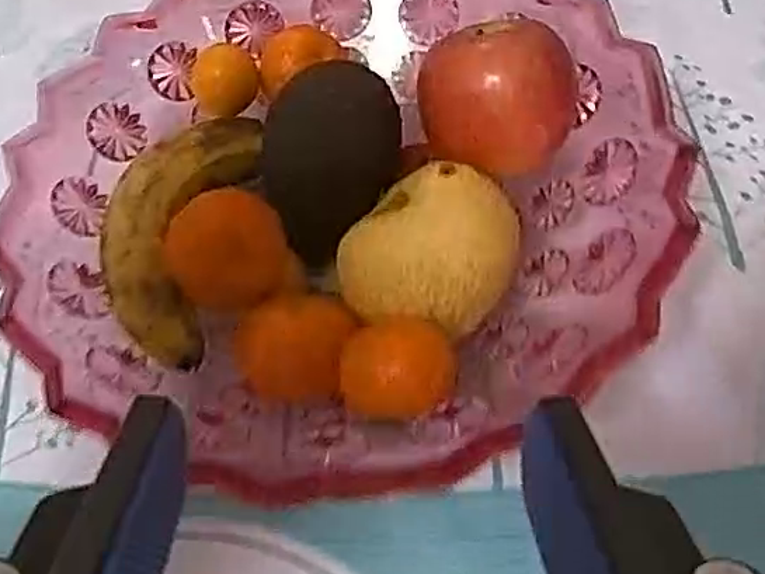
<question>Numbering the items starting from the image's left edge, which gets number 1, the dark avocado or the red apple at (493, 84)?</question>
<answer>the dark avocado</answer>
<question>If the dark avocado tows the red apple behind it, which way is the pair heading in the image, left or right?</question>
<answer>left</answer>
